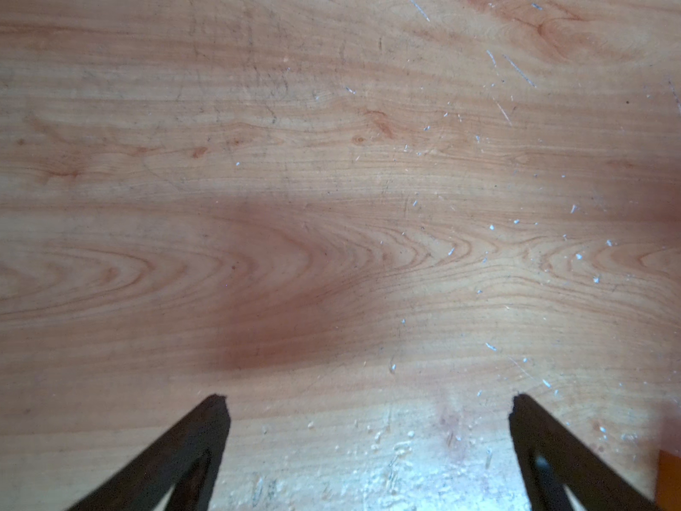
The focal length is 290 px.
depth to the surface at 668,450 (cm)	15.8
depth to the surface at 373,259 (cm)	17.2
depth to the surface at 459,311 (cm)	16.8
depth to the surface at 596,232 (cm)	18.2
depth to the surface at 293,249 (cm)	17.1
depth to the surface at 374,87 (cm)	19.4
